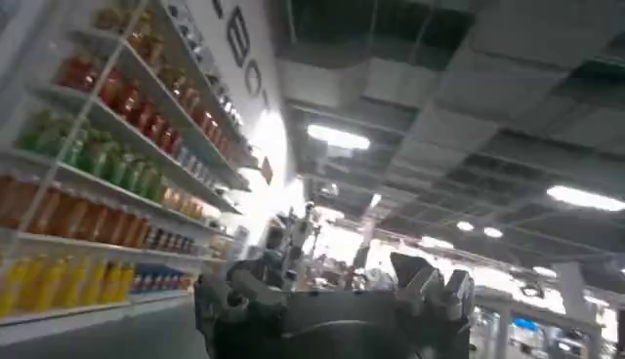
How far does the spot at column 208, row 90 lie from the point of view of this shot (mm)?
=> roughly 2508 millimetres
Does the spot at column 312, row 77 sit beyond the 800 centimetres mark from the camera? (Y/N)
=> N
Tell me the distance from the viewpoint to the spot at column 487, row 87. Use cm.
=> roughly 410.2 centimetres
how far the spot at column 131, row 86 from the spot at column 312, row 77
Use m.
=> roughly 4.429 metres
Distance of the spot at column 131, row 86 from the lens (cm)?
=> roughly 171.5 centimetres
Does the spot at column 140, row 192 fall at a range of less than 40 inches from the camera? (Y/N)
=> N
